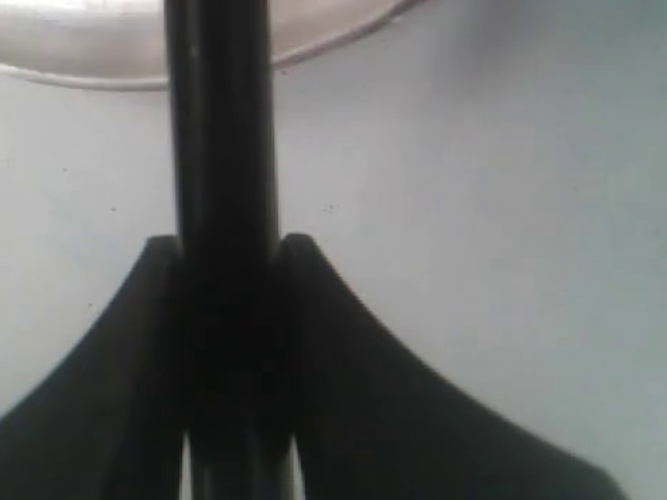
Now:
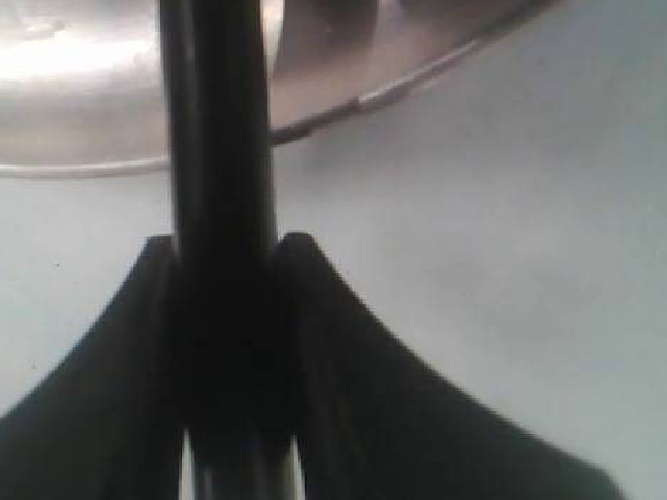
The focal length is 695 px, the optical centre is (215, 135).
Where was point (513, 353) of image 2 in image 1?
[473, 292]
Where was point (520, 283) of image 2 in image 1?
[473, 228]
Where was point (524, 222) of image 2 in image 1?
[473, 176]
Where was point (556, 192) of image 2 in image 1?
[494, 150]
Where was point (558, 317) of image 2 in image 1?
[506, 258]
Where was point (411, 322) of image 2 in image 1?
[390, 265]
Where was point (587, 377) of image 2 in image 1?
[534, 314]
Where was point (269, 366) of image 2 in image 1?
on the gripper
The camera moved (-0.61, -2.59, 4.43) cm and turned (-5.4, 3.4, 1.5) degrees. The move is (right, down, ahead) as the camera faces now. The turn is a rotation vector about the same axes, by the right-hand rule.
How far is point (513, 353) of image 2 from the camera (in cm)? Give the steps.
Same point in image 1: (473, 292)
Lens distortion: small
Without the rotation = (473, 292) rotated by (5.4, -3.4, -1.5) degrees = (426, 216)
Parallax in y = 216 - 353 = -137 px
Pixels from centre = 216 - 135 = 81 px
Depth = (focal length * move down - pixels from centre * move ahead) / parallax = (695 * (-2.59) - 81 * 4.43) / (-137) = (-1800.05 - 358.83) / (-137) = -2158.88 / (-137) = 15.8 cm
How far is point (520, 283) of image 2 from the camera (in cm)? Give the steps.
Same point in image 1: (473, 228)
Lens distortion: small
Without the rotation = (473, 228) rotated by (5.4, -3.4, -1.5) degrees = (427, 155)
Parallax in y = 155 - 283 = -128 px
Pixels from centre = 155 - 135 = 20 px
Depth = (focal length * move down - pixels from centre * move ahead) / parallax = (695 * (-2.59) - 20 * 4.43) / (-128) = (-1800.05 - 88.6) / (-128) = -1888.65 / (-128) = 14.8 cm
